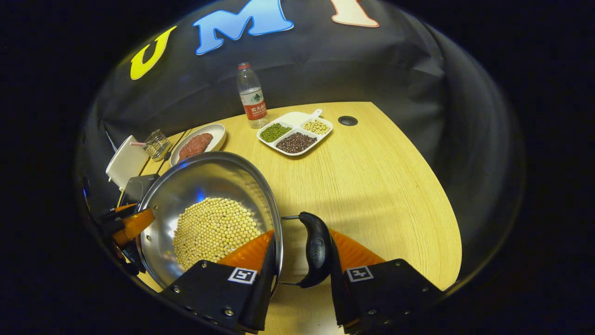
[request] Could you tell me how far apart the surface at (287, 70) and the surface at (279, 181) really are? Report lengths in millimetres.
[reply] Somewhere around 401 millimetres.
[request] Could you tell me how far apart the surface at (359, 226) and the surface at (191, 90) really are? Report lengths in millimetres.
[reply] Somewhere around 688 millimetres.
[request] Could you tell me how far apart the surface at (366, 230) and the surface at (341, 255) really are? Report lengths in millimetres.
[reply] Somewhere around 115 millimetres.
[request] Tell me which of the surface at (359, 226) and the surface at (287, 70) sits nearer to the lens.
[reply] The surface at (359, 226) sits closer.
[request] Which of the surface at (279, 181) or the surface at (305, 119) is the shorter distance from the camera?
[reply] The surface at (279, 181) is closest.
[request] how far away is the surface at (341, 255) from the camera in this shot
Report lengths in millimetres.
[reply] The surface at (341, 255) sits about 86 millimetres away.
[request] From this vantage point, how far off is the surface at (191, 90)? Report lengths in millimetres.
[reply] About 372 millimetres from the camera.
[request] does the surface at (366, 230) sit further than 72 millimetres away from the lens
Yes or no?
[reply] yes
